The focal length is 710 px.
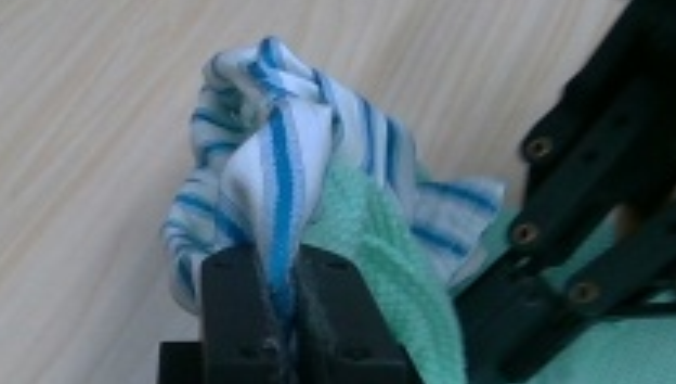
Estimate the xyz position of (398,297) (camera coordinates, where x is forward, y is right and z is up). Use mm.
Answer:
(139, 11, -20)

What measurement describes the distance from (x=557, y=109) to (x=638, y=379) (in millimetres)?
89

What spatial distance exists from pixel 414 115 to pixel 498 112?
0.032m

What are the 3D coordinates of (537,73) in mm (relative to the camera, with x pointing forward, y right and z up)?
(303, 77, 46)

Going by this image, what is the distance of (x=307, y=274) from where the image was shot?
0.315 feet

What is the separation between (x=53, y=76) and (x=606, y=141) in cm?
22.0

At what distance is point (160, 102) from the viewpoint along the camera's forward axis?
287mm

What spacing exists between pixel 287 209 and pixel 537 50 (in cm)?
23.1

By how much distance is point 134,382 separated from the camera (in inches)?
8.36

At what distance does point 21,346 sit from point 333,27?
0.610 feet

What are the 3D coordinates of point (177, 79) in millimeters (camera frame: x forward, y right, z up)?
(295, -68, 47)

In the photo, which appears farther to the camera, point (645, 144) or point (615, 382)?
point (615, 382)

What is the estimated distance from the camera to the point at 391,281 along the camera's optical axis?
0.138 m

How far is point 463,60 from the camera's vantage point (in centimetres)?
30.6

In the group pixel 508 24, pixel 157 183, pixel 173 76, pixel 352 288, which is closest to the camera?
pixel 352 288

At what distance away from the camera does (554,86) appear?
299mm

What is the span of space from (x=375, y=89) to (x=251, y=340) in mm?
225

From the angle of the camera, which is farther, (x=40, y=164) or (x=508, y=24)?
(x=508, y=24)

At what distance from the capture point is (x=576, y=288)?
0.572ft

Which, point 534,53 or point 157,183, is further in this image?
point 534,53

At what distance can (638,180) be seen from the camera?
0.185 metres

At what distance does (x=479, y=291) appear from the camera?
18.6cm

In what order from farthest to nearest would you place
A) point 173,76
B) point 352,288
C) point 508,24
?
point 508,24 → point 173,76 → point 352,288
